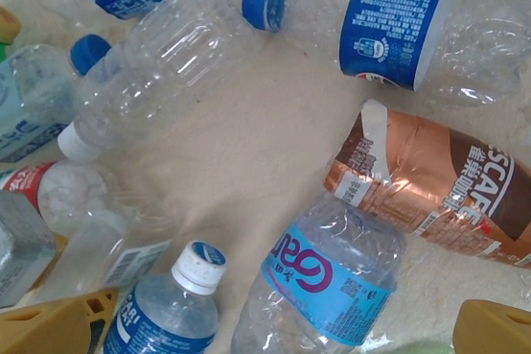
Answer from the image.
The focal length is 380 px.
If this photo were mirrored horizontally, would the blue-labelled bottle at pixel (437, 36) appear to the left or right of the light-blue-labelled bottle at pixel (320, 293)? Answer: Left.
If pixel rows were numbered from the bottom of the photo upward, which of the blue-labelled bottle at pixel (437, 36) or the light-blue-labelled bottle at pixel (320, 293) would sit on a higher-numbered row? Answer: The blue-labelled bottle.
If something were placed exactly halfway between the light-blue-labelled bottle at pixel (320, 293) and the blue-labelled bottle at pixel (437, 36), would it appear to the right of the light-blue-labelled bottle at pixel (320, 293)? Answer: Yes.
